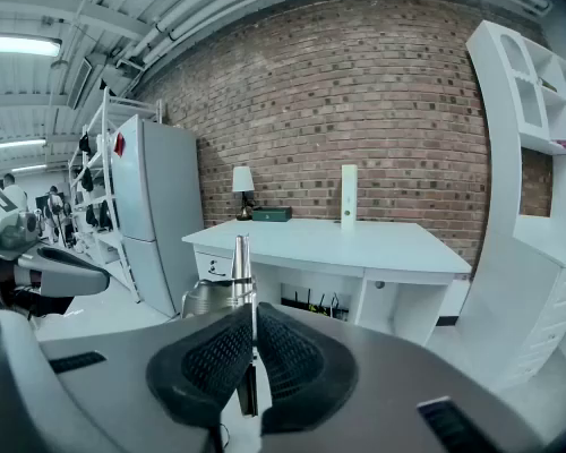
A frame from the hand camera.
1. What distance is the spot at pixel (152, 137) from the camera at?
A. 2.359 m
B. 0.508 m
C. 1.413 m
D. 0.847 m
D
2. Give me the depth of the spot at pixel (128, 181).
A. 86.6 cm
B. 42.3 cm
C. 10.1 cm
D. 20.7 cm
A
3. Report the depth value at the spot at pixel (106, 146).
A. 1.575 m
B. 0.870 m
B
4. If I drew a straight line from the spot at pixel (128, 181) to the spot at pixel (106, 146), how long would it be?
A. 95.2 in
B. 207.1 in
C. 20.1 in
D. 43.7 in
C
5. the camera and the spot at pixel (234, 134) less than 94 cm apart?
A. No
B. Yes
A
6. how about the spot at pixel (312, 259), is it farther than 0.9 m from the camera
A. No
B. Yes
A
